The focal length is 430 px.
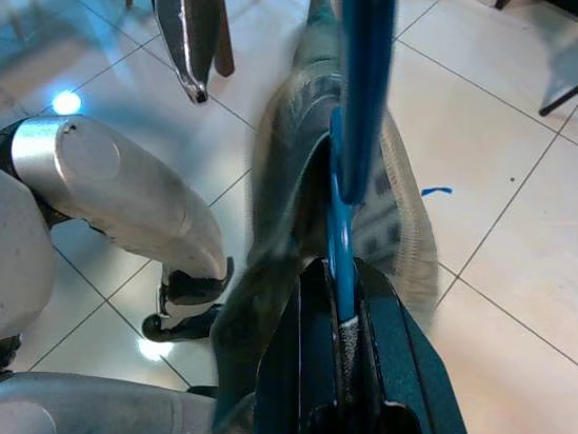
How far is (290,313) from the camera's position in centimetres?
8.1

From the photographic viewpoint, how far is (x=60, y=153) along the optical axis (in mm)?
325

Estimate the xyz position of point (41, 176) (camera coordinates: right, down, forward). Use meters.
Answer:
(-0.187, -0.031, 0.326)

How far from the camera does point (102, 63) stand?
4.031ft

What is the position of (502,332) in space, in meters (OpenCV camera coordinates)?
(0.449, 0.242, 0.879)

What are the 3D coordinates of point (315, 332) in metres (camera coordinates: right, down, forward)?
(0.005, 0.020, 0.075)

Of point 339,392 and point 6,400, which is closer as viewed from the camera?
point 339,392

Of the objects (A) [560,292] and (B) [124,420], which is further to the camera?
(A) [560,292]

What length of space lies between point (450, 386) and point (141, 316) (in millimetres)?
920

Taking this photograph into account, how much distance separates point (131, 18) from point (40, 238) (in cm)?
123.5

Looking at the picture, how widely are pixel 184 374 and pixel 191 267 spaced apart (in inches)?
15.35

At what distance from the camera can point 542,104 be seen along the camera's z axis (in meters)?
1.11

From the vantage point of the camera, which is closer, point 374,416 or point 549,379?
point 374,416

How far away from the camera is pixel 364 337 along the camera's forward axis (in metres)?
0.07

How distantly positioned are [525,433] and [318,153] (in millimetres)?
933

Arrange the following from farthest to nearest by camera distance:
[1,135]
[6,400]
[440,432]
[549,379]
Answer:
[549,379]
[1,135]
[6,400]
[440,432]

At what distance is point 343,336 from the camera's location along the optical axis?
0.253 feet

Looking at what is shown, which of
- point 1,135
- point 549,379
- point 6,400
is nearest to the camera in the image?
point 6,400

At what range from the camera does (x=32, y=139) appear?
326mm

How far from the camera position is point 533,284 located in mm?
910

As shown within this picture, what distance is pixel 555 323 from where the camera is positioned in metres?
0.86

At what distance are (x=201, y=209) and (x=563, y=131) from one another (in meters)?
1.01

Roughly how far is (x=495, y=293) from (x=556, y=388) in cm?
20.9
